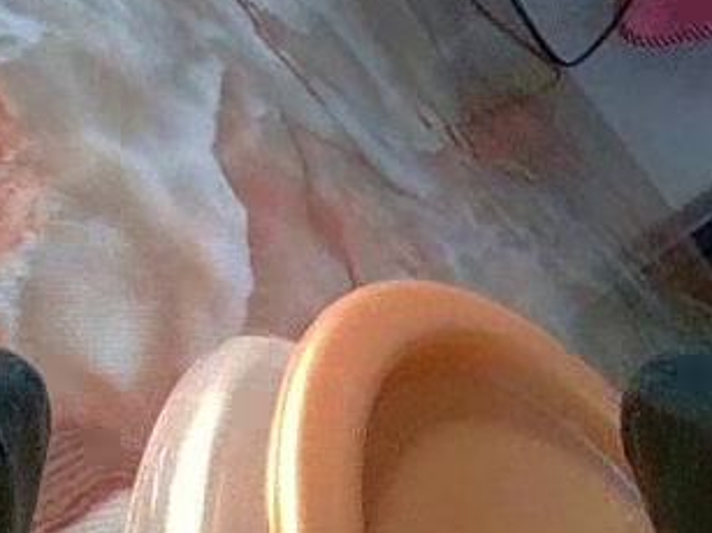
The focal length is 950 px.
<question>Report the depth value at the spot at (506, 149). Roughly is fine.</question>
<answer>20 inches</answer>
<question>Could you figure out which of the spot at (284, 144) and the spot at (652, 506) is farther away?</question>
<answer>the spot at (284, 144)</answer>
<question>Give the depth of the spot at (349, 392) relative to the camera. Roughly is fine.</question>
<answer>5 inches</answer>
<question>am i right that the spot at (516, 28) is further from camera than the spot at (349, 54)
(Y/N)</question>
<answer>Y</answer>
